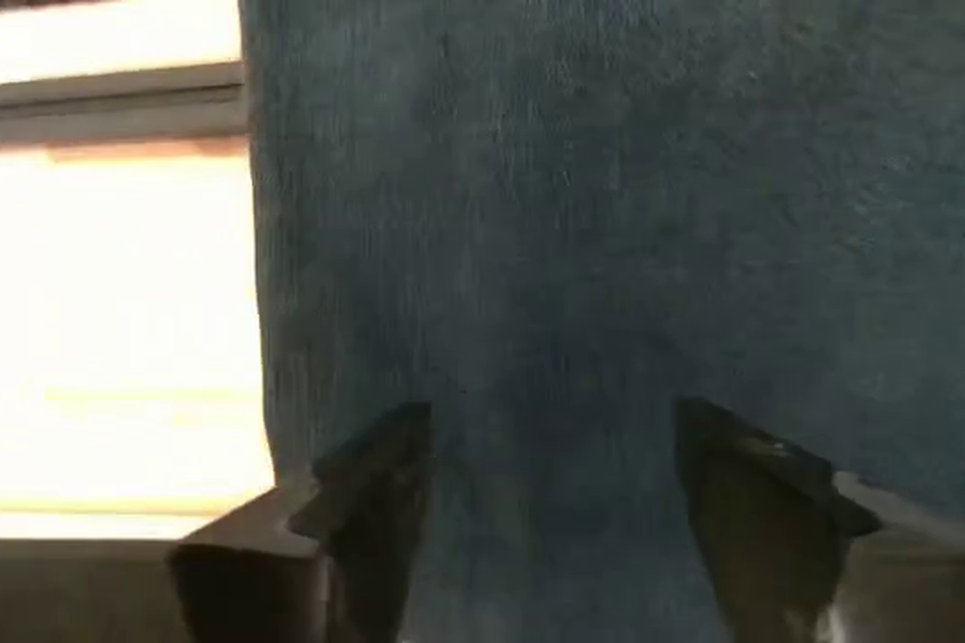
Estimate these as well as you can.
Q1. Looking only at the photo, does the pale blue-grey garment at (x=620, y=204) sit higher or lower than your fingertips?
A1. Higher.

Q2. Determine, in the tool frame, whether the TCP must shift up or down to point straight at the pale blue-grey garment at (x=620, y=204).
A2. Up.

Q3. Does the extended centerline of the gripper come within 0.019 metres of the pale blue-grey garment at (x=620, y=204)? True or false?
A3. False.

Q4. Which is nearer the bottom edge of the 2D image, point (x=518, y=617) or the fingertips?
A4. Point (x=518, y=617).

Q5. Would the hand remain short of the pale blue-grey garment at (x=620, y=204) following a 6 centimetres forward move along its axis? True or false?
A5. False.

